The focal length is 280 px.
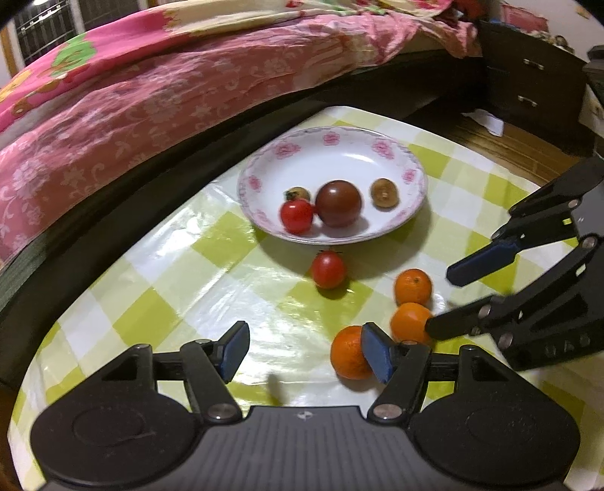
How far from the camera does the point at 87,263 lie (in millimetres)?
238

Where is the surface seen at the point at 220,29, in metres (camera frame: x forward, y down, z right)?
(0.256, -0.297, -0.107)

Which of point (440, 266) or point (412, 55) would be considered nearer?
point (440, 266)

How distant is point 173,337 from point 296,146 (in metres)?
0.243

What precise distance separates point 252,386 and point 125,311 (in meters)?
0.145

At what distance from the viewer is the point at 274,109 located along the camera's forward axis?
340mm

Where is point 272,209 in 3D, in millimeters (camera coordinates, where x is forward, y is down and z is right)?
(269, -51, -30)

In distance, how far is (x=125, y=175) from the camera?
245 mm

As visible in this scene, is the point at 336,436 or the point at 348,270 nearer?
the point at 336,436

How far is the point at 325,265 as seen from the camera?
0.211 metres

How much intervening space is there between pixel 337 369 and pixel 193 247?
179 millimetres

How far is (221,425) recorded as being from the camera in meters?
0.055

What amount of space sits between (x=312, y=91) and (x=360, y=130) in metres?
0.137

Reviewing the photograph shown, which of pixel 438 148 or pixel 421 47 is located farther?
pixel 421 47

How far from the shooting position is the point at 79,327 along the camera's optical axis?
21.1 centimetres

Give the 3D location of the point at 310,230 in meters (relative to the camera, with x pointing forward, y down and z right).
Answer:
(0.248, -0.028, 0.006)

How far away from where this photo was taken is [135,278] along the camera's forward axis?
0.797ft

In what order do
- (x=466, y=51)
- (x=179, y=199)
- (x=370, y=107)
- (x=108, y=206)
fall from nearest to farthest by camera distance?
1. (x=108, y=206)
2. (x=179, y=199)
3. (x=370, y=107)
4. (x=466, y=51)

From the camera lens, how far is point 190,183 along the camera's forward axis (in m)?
0.299

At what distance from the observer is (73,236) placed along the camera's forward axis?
8.71 inches

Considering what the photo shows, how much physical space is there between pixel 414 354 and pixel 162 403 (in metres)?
0.081

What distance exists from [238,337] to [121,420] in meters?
0.082

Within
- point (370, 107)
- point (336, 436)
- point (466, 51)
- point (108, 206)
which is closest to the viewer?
point (336, 436)
